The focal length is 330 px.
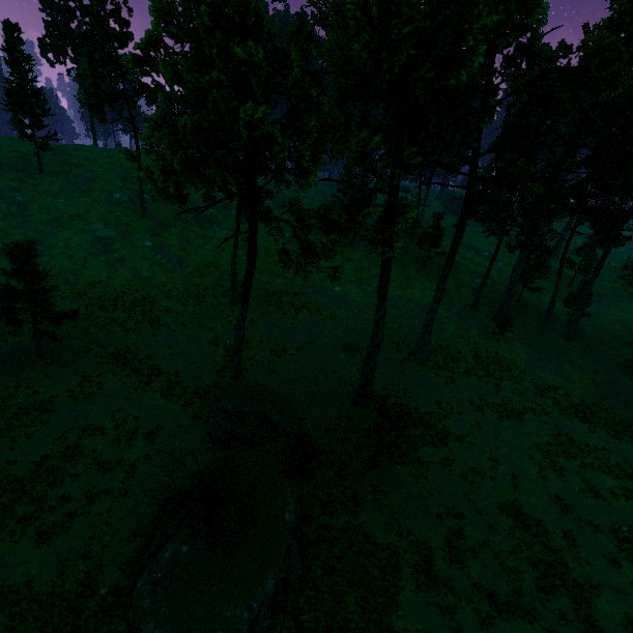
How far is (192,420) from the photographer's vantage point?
2222cm

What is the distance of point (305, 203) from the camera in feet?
215

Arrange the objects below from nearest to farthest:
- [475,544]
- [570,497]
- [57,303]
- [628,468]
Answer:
1. [475,544]
2. [570,497]
3. [628,468]
4. [57,303]

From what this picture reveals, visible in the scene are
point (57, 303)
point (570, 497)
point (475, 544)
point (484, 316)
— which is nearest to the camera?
point (475, 544)

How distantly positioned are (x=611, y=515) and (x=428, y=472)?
10265mm

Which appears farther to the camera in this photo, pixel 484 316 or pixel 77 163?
pixel 77 163

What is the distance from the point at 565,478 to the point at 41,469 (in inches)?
1188

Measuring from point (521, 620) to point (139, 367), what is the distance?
27.3 meters

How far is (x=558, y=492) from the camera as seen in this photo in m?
19.8

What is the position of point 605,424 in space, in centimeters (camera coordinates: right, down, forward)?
(2325, 864, 2641)

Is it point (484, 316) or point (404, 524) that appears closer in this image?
point (404, 524)

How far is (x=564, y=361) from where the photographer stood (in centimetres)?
3537

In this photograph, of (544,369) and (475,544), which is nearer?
(475,544)

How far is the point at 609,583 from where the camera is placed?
15.5 m

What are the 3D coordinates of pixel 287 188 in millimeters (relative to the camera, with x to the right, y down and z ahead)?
(-2598, -11597, 29863)

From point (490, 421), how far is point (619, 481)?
25.5 feet

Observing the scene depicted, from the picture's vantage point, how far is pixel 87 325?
3016 cm

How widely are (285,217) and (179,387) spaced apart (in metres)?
40.9

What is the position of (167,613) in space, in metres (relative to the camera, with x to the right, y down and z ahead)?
(-5.59, 11.14, 12.53)

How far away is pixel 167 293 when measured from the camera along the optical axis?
36056mm

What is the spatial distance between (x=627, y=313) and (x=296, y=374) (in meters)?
51.6

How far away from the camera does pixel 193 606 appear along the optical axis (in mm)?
12534

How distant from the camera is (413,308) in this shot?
133 feet
